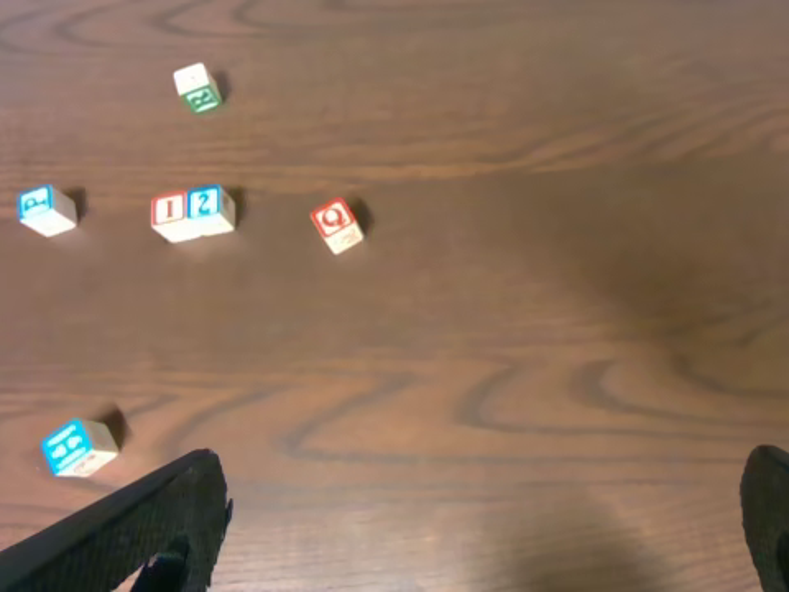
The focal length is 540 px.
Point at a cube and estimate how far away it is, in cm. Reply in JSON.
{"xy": [79, 449], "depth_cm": 38.7}
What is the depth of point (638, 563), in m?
0.368
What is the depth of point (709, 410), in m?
0.402
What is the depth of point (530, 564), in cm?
37.2
